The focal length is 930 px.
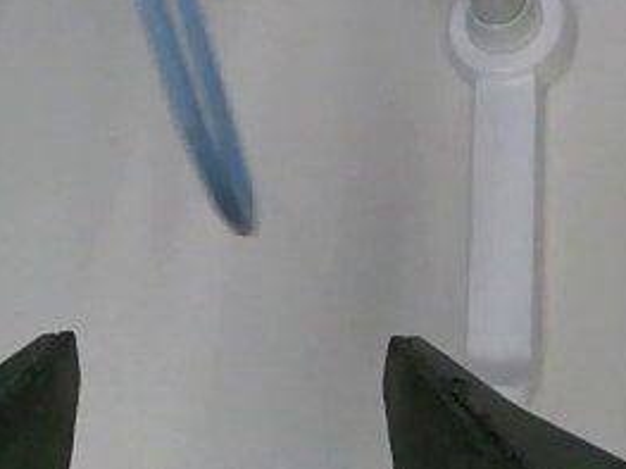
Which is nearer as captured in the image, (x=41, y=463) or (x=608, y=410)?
(x=41, y=463)

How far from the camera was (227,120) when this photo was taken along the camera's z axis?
528 millimetres

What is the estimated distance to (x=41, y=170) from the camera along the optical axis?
1.819ft

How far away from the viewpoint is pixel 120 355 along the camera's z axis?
0.514 metres

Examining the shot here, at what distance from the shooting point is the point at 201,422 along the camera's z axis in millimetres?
493

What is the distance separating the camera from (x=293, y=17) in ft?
1.737

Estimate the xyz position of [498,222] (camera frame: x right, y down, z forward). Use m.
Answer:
(0.086, -0.009, 0.455)

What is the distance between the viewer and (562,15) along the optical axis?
468 millimetres

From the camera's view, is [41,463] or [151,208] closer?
[41,463]

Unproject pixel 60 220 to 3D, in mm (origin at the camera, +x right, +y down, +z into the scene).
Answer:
(-149, -12, 542)

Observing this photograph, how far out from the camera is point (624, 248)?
45.5 centimetres

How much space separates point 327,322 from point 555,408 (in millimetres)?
117

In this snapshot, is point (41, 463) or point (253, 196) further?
point (253, 196)

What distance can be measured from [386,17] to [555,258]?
0.159 meters

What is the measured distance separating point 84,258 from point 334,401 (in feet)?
0.549

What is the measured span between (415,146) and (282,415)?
6.06 inches

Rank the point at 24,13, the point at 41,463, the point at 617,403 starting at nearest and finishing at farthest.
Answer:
the point at 41,463, the point at 617,403, the point at 24,13

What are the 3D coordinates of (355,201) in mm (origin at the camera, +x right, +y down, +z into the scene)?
(21, -21, 496)

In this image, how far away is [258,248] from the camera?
1.657ft

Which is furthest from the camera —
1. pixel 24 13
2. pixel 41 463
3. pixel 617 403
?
pixel 24 13

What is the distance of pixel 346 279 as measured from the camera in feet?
1.600

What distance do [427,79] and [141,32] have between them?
0.176 metres

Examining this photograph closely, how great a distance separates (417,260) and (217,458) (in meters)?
0.144
